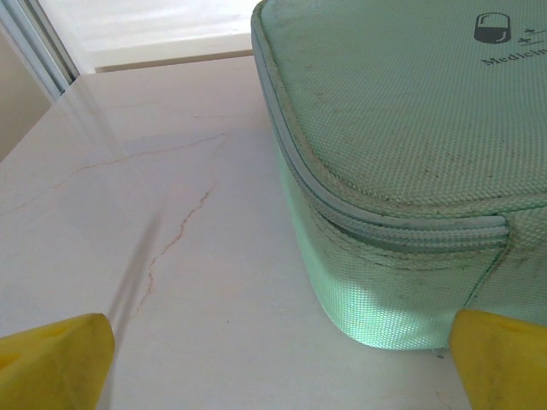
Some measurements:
(1) Ranking pixel (531, 367) and the mint-green zip case at (410, 171) by distance from the camera, which comes out farther?
Solution: Between pixel (531, 367) and the mint-green zip case at (410, 171), the more distant from the lens is the mint-green zip case at (410, 171).
(2) What's the distance to pixel (355, 118) from the camera position?
Solution: Looking through the camera, pixel (355, 118) is about 12.9 centimetres away.
(3) Find the distance between pixel (461, 319) and the camera.
Solution: In camera coordinates, pixel (461, 319) has a depth of 8.8 centimetres.
(4) Of pixel (327, 61) and pixel (25, 340), which one is farther from the camera?
Solution: Comparing pixel (327, 61) and pixel (25, 340), the more distant object is pixel (327, 61).
(5) what is distance of pixel (354, 237) to the camera
Solution: The camera depth at pixel (354, 237) is 10.7 centimetres.
(6) Give me the depth of pixel (273, 304).
Solution: The camera is separated from pixel (273, 304) by 17.7 centimetres.
